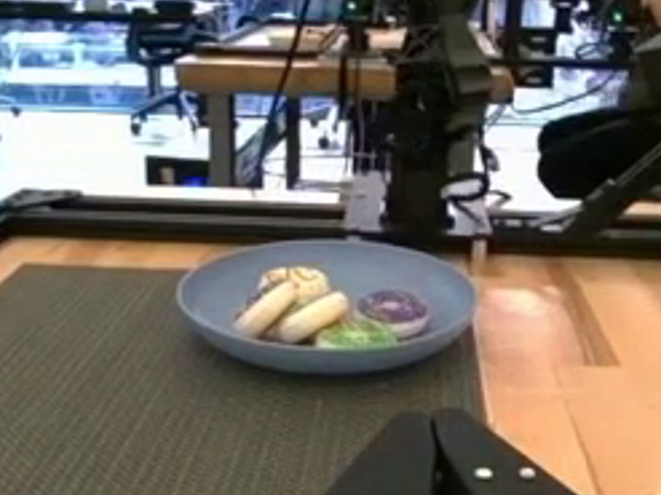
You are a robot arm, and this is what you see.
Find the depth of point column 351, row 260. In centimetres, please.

67.9cm

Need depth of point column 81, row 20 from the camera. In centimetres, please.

421.3cm

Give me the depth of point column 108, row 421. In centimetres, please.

47.3cm

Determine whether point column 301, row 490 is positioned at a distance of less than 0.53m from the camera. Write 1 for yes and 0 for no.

1

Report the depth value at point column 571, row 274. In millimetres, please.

720mm

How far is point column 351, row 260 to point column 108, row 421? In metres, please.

0.262m

